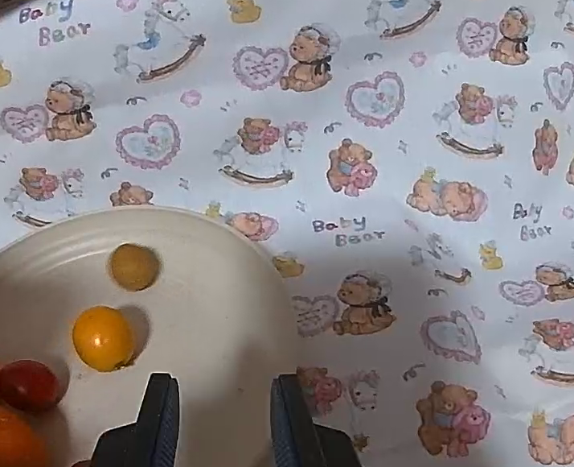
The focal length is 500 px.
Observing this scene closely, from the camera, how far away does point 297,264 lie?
0.258 m

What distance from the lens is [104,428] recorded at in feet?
0.609

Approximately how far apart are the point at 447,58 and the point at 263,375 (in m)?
0.206

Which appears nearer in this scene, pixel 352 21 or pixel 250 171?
pixel 352 21

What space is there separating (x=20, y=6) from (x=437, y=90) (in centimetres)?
23.7

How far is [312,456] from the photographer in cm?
8.8

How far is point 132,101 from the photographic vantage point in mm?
248

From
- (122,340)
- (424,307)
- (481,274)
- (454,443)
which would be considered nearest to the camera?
(454,443)

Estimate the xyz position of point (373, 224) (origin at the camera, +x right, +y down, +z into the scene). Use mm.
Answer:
(49, -5, 275)

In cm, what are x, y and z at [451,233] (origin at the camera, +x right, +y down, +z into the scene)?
(9.9, -0.1, 28.6)

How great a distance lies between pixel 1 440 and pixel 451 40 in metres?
0.297

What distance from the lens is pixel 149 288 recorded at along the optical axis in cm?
24.3

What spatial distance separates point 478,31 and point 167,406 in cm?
26.3

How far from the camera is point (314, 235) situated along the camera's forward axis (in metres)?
0.272

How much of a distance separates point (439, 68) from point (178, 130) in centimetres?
15.5

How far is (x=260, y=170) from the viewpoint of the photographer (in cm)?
28.8

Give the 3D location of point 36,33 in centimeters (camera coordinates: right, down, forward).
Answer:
(-12.2, -10.3, 21.0)

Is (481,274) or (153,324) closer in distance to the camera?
(153,324)

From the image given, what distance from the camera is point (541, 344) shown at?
0.214 m

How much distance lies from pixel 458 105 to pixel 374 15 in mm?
76

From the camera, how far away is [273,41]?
9.47 inches

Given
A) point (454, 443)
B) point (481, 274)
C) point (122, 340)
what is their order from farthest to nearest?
1. point (481, 274)
2. point (122, 340)
3. point (454, 443)

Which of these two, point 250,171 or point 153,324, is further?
point 250,171
